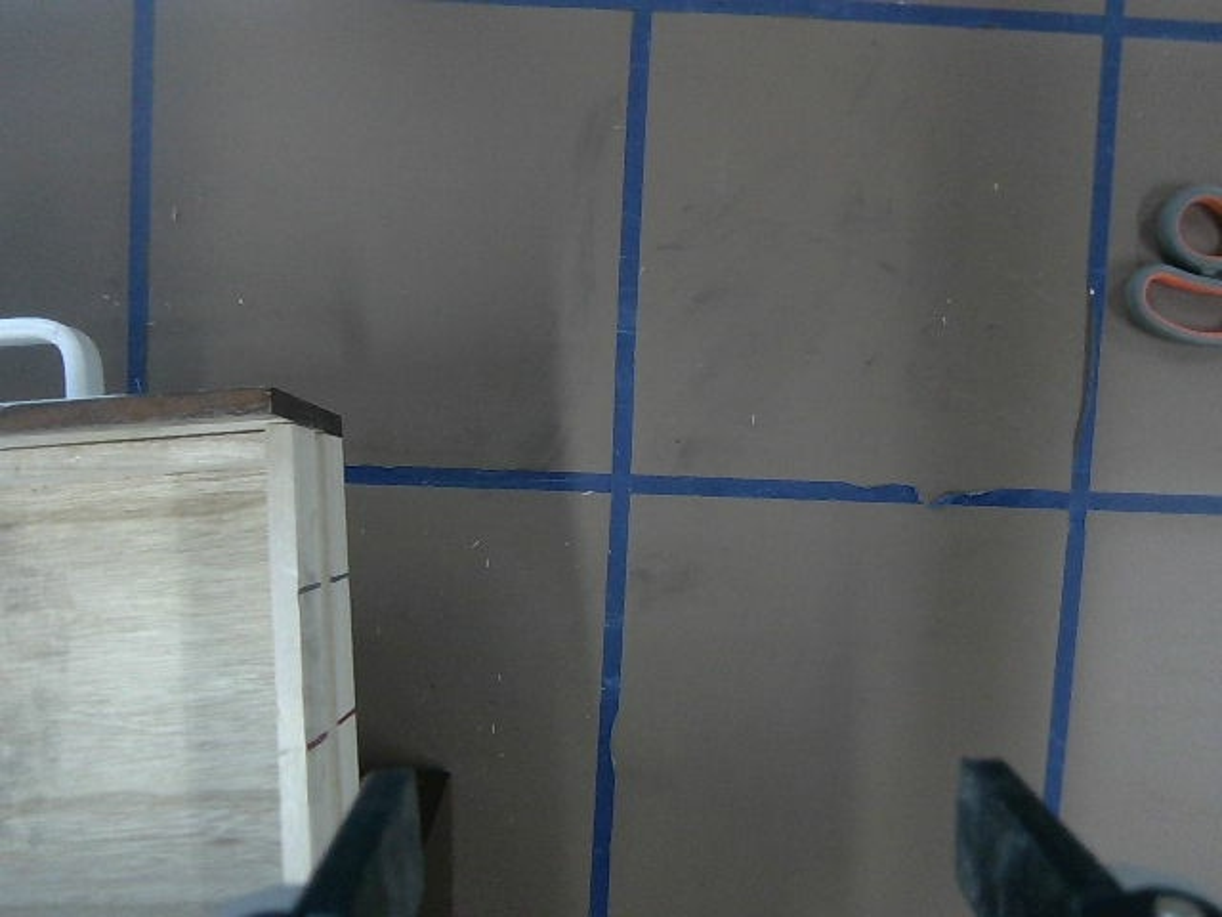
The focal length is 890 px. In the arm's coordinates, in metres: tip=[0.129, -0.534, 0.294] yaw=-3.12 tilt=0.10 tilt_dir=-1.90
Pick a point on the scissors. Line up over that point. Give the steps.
Scissors: at (1194, 268)
Spot straight below the gripper: (625, 566)
Gap right in the image ≈ 0.292 m
Gap up in the image ≈ 0.145 m
Image right, in the arm's axes = (cos(yaw), sin(yaw)) = (cos(-3.12), sin(-3.12)) = (-1.000, -0.022)
Image up, in the arm's axes = (-sin(yaw), cos(yaw)) = (0.022, -1.000)
Move = gap right × image right + gap up × image up = 0.292 × (-1.000, -0.022) + 0.145 × (0.022, -1.000) = (-0.289, -0.151) m
Target = tip + move = (0.129, -0.534) + (-0.289, -0.151) = (-0.160, -0.685) m
Distance to move = √((-0.289)² + (-0.151)²) = 0.326 m
Lined up before the move (within 0.02 m)? 0.326 ≥ 0.02, so no
